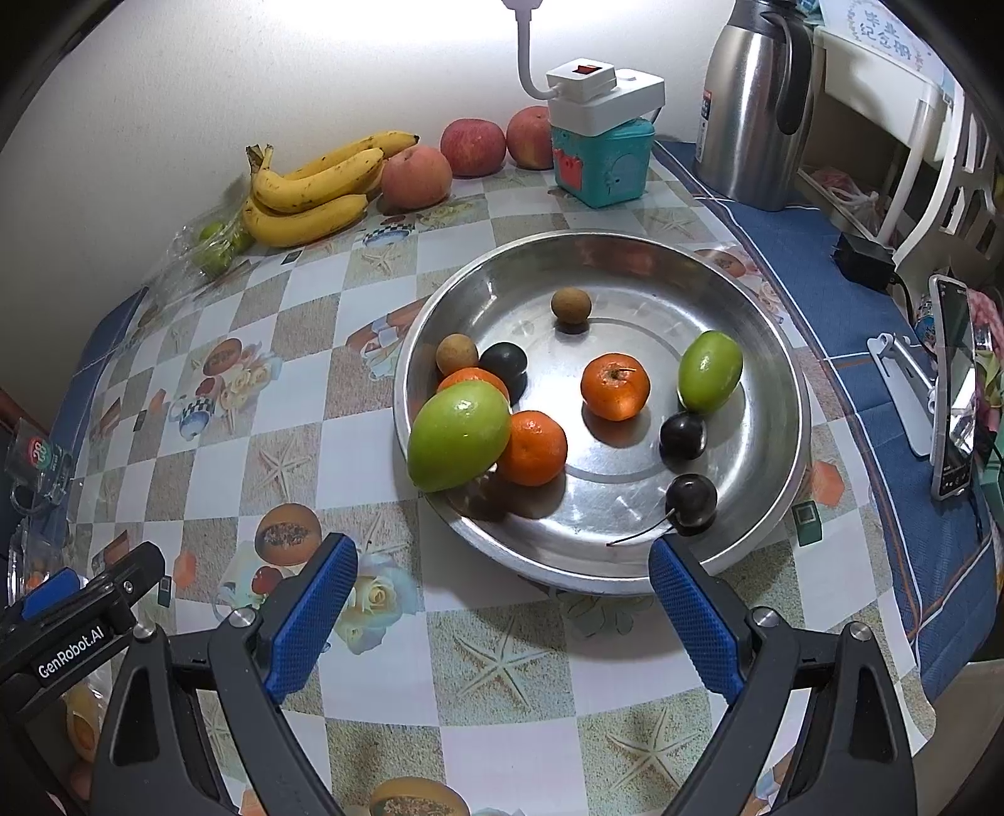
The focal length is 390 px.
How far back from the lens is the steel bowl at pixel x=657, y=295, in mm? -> about 245 millimeters
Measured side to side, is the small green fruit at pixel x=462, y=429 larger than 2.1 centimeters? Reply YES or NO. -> YES
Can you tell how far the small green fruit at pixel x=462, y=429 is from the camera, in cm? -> about 15.4 centimeters
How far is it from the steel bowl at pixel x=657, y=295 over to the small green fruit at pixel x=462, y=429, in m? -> about 0.183 meters
